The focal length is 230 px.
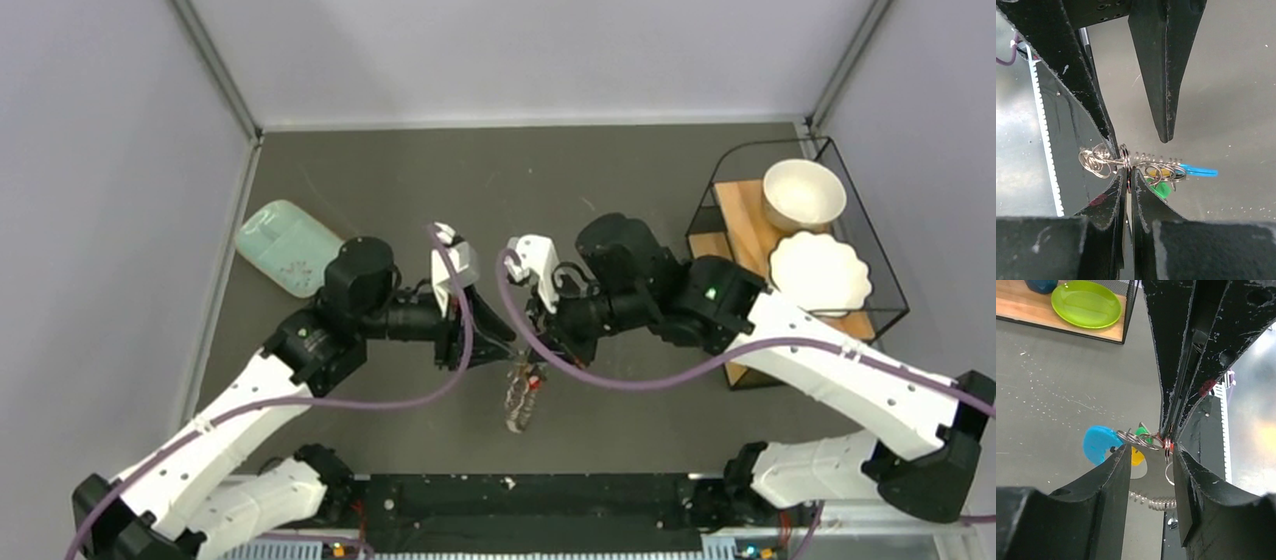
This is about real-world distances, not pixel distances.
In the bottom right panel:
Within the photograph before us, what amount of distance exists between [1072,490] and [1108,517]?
17 millimetres

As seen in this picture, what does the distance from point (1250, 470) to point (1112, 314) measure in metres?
0.453

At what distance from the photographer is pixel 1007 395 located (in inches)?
16.06

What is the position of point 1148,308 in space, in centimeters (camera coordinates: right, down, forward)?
(0.5, -4.4, 9.0)

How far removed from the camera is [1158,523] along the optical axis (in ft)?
1.205

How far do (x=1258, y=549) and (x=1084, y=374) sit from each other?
462 millimetres

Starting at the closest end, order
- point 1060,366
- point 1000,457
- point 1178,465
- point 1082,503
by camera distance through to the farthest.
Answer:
point 1082,503 → point 1178,465 → point 1000,457 → point 1060,366

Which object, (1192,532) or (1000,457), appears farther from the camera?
(1000,457)

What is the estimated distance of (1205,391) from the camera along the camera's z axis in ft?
0.382

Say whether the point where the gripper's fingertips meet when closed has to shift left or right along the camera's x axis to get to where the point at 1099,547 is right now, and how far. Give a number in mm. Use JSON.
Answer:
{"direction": "left", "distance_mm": 21}

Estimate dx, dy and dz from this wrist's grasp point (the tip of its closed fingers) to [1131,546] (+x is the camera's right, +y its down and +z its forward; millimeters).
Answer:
(-16, 173, 196)

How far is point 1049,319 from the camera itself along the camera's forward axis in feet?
1.613

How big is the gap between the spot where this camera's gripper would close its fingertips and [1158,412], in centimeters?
31.9

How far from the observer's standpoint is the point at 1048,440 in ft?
1.278

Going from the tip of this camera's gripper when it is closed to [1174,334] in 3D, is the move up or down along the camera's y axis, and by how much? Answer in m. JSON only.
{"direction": "up", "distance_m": 0.056}

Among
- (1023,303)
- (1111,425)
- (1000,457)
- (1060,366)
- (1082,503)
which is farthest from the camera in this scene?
(1023,303)

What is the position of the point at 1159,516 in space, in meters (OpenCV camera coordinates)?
(0.039, 0.158, 0.373)

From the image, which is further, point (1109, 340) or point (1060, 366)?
point (1109, 340)

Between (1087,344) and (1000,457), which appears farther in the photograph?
(1087,344)

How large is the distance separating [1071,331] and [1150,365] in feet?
0.605

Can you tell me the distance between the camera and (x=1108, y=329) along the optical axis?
1.687 feet

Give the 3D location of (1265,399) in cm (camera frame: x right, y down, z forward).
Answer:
(32.3, -5.0, 54.6)

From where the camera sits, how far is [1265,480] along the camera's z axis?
44.4 cm

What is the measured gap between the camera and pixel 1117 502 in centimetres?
8.4

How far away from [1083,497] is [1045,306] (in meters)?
0.543

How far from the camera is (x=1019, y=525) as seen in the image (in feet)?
0.106

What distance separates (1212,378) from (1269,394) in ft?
1.782
